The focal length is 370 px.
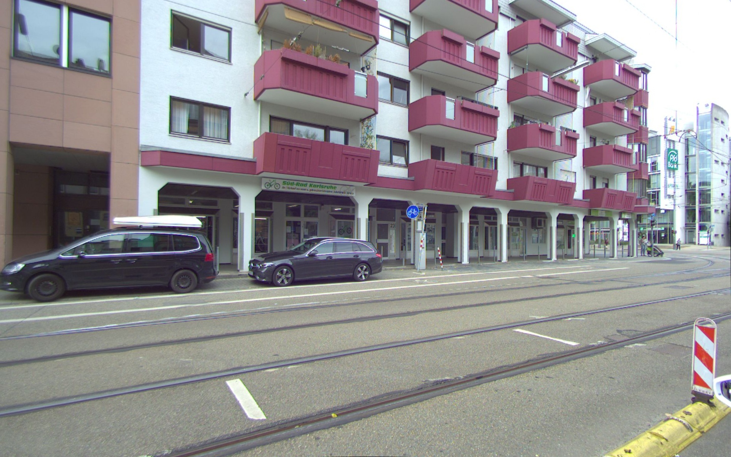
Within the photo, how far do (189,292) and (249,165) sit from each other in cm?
501

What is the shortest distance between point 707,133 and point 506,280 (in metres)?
81.9

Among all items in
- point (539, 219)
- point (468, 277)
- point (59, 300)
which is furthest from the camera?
point (539, 219)

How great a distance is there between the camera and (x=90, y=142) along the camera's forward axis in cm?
1125

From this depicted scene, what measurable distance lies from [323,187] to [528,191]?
39.8 ft

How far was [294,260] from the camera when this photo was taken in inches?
465

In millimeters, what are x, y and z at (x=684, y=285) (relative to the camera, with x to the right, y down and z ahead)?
(9338, 1548, 11076)

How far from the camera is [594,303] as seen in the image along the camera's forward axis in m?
8.15

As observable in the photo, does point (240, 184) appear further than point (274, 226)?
No

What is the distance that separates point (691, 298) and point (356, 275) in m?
9.07

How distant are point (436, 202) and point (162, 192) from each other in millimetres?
12767

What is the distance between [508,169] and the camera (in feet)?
71.9

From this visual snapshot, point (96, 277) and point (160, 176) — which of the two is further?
point (160, 176)

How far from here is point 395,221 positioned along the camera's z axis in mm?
22414

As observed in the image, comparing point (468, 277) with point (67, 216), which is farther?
point (67, 216)

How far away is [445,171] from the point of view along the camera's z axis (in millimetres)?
17351

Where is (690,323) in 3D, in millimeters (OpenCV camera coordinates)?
(5445, 1494, 6329)

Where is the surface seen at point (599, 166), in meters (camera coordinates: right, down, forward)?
(16.96, -4.51, 27.46)

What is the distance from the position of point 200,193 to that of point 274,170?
531 cm

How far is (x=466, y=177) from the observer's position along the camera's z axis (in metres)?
18.1

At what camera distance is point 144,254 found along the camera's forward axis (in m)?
9.77

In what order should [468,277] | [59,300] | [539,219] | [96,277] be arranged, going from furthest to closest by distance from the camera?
[539,219]
[468,277]
[96,277]
[59,300]

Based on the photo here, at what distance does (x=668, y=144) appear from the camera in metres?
71.6
